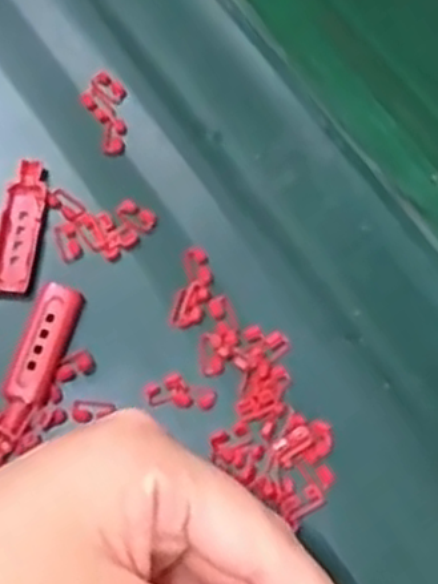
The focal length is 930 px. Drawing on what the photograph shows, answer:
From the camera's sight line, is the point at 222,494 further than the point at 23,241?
No

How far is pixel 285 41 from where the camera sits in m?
0.384

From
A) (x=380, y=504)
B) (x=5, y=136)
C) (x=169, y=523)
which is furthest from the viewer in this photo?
(x=5, y=136)

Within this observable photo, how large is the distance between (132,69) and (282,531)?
217 mm

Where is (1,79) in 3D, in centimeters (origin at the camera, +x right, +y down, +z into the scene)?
(-9.0, -8.9, 38.5)

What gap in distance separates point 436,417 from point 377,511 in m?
0.039

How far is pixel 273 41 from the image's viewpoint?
1.260ft

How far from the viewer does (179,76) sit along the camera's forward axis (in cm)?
37.8

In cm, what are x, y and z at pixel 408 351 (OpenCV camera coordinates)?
(6.9, 2.2, 34.0)

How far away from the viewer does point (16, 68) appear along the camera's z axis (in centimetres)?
38.4

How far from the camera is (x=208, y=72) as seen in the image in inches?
14.82

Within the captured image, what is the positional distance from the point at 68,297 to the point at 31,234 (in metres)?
0.033

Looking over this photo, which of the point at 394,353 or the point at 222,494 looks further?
the point at 394,353

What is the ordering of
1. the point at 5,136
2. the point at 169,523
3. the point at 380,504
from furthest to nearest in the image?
1. the point at 5,136
2. the point at 380,504
3. the point at 169,523

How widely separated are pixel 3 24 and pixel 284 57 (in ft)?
0.393

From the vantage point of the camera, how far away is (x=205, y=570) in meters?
0.249

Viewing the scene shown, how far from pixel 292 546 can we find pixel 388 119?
0.203m

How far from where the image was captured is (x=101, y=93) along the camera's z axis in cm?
37.7

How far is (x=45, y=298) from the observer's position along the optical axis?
1.144 feet

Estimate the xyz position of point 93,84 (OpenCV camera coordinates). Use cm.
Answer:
(-5.1, -8.5, 37.7)

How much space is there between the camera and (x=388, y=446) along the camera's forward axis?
334mm

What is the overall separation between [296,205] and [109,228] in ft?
0.238
